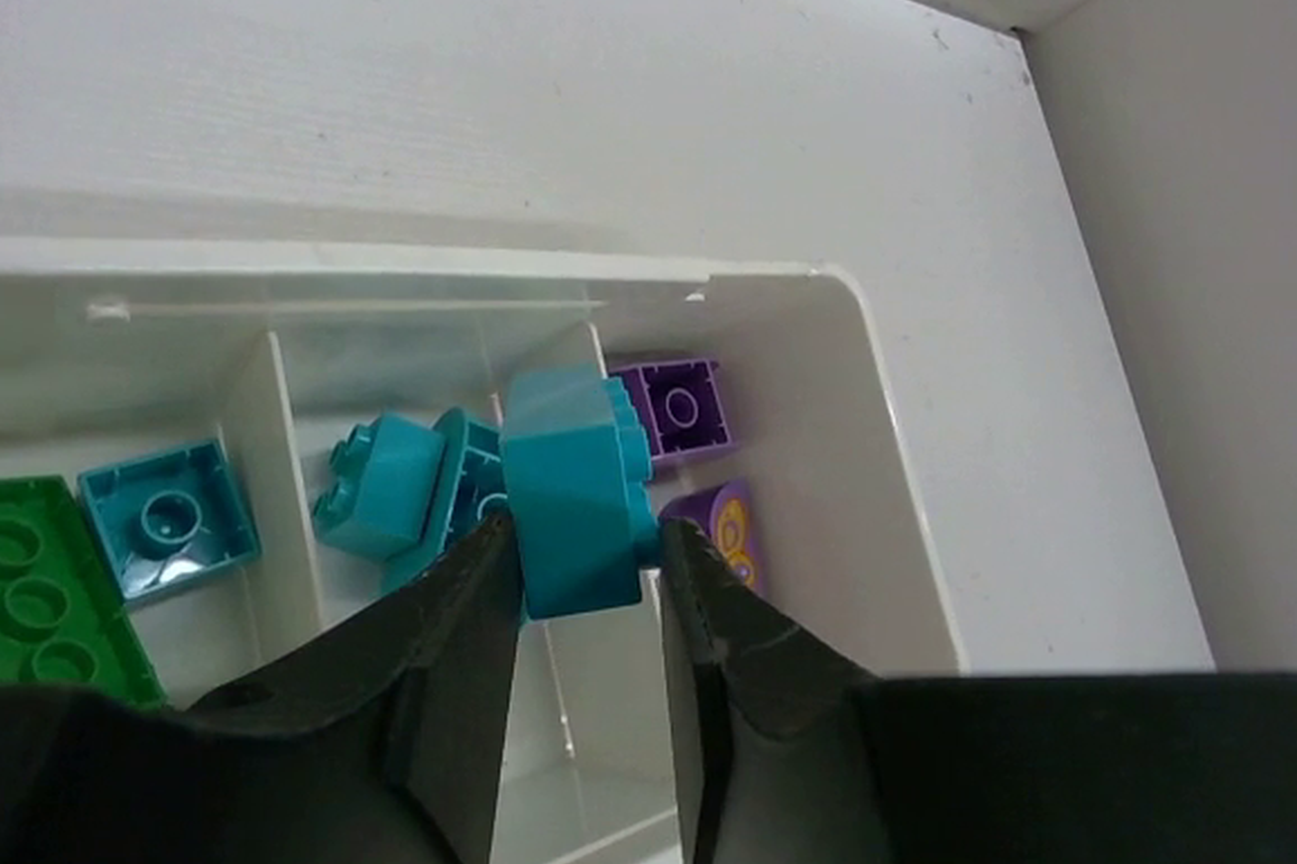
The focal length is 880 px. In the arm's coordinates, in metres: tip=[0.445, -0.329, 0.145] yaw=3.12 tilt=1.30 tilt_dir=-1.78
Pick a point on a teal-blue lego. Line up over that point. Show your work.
Teal-blue lego: pixel (580, 490)
Spot straight below the gripper: (603, 534)
Gap right in the image ≈ -0.009 m
Gap up in the image ≈ 0.004 m
Image right, in the arm's axes = (cos(yaw), sin(yaw)) = (cos(3.12), sin(3.12)) = (-1.000, 0.022)
Image up, in the arm's axes = (-sin(yaw), cos(yaw)) = (-0.022, -1.000)
Move = gap right * image right + gap up * image up = -0.009 * (-1.000, 0.022) + 0.004 * (-0.022, -1.000) = (0.009, -0.004) m
Target = tip + move = (0.445, -0.329) + (0.009, -0.004) = (0.454, -0.333) m
Distance to move = sqrt(0.009^2 + (-0.004)^2) = 0.010 m
Already lined up (within 0.02 m)? 0.010 < 0.02, so yes
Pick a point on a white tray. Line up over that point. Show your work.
White tray: pixel (894, 476)
Spot straight below the gripper: (603, 534)
Gap right in the image ≈ 0.134 m
Gap up in the image ≈ 0.046 m
Image right, in the arm's axes = (cos(yaw), sin(yaw)) = (cos(3.12), sin(3.12)) = (-1.000, 0.022)
Image up, in the arm's axes = (-sin(yaw), cos(yaw)) = (-0.022, -1.000)
Move = gap right * image right + gap up * image up = 0.134 * (-1.000, 0.022) + 0.046 * (-0.022, -1.000) = (-0.135, -0.043) m
Target = tip + move = (0.445, -0.329) + (-0.135, -0.043) = (0.310, -0.372) m
Distance to move = sqrt((-0.135)^2 + (-0.043)^2) = 0.142 m
Already lined up (within 0.02 m)? 0.142 >= 0.02, so no
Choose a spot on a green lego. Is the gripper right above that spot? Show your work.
Green lego: pixel (16, 584)
Spot straight below the gripper: (603, 534)
Gap right in the image ≈ -0.083 m
Gap up in the image ≈ -0.002 m
Image right, in the arm's axes = (cos(yaw), sin(yaw)) = (cos(3.12), sin(3.12)) = (-1.000, 0.022)
Image up, in the arm's axes = (-sin(yaw), cos(yaw)) = (-0.022, -1.000)
Move = gap right * image right + gap up * image up = -0.083 * (-1.000, 0.022) + (-0.002) * (-0.022, -1.000) = (0.083, 0.000) m
Target = tip + move = (0.445, -0.329) + (0.083, 0.000) = (0.528, -0.329) m
Distance to move = sqrt(0.083^2 + 0.000^2) = 0.083 m
Lined up (within 0.02 m)? 0.083 >= 0.02, so no
